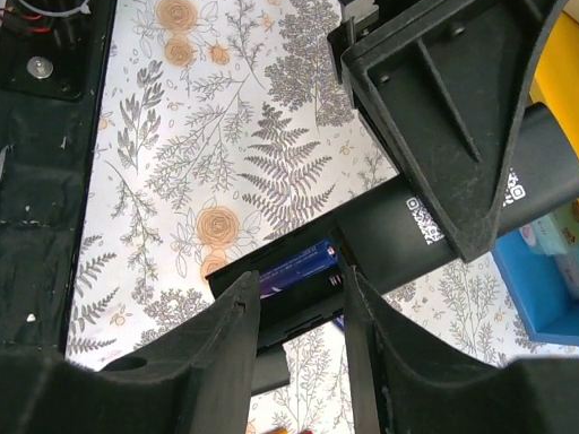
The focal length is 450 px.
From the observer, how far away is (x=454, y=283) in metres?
0.485

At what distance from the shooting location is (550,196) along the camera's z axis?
158 millimetres

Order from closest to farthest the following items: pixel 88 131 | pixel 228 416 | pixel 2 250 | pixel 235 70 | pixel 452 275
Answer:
1. pixel 228 416
2. pixel 2 250
3. pixel 88 131
4. pixel 235 70
5. pixel 452 275

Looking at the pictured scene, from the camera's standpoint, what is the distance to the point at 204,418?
65mm

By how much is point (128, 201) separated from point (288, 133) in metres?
0.169

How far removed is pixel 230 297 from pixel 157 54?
377 millimetres

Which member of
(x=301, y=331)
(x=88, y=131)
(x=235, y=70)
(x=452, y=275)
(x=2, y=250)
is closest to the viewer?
(x=301, y=331)

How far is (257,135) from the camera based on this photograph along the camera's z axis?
0.445m

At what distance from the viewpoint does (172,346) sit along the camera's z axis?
8.4cm

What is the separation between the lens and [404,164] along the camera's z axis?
15.9 centimetres

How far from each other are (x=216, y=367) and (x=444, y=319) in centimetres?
44.6

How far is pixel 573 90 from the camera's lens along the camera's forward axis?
39.3cm

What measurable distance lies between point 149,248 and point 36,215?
9.5 cm

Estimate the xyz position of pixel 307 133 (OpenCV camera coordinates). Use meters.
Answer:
(0.019, -0.086, 0.462)

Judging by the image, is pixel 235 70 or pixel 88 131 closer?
pixel 88 131

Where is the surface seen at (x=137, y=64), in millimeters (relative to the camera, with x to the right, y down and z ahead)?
(-142, -143, 422)

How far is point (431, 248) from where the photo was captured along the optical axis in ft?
0.544

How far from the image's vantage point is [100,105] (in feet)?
1.336

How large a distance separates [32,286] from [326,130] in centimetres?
30.7

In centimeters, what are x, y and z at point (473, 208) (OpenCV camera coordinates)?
(6.6, -0.3, 15.6)

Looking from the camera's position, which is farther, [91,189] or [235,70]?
[235,70]

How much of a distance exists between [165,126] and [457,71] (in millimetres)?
319
